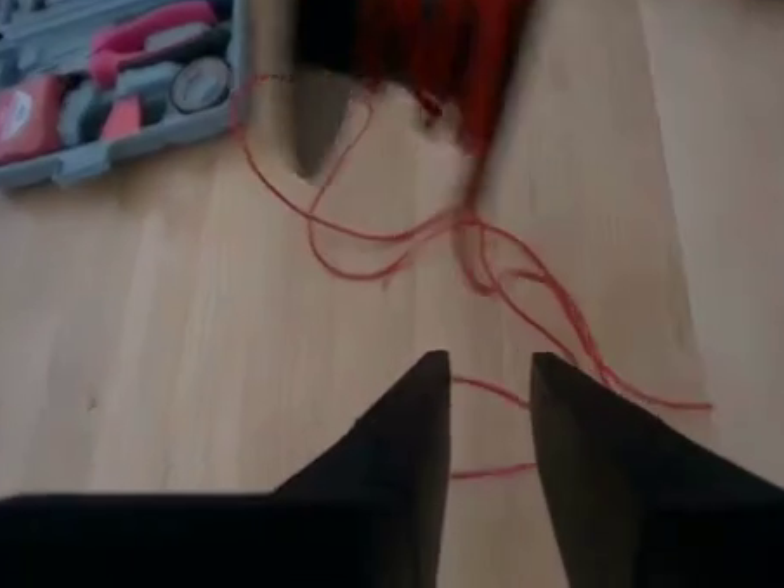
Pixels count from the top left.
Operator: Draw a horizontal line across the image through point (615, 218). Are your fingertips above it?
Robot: no
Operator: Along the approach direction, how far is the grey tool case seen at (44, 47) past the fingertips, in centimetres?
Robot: 33.1 cm
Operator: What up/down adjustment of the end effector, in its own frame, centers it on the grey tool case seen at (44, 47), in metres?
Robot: 0.076 m up
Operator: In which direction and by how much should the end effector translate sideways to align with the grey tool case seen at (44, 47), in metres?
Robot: 0.292 m to the left
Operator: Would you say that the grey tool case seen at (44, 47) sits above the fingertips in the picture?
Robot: yes
